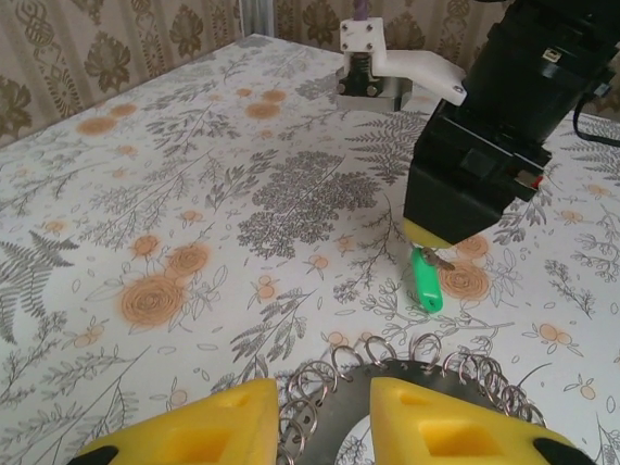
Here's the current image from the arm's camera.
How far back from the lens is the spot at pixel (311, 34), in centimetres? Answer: The camera is 70.8 centimetres from the spot at pixel (311, 34).
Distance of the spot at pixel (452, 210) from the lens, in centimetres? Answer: I'd say 24.3 centimetres.
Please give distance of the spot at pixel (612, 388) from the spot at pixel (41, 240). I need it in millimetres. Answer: 408 millimetres
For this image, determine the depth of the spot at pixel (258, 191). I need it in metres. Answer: It's about 0.382 metres away.
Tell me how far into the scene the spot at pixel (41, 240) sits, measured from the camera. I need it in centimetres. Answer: Close to 33.0 centimetres.
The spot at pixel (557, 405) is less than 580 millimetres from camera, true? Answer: yep
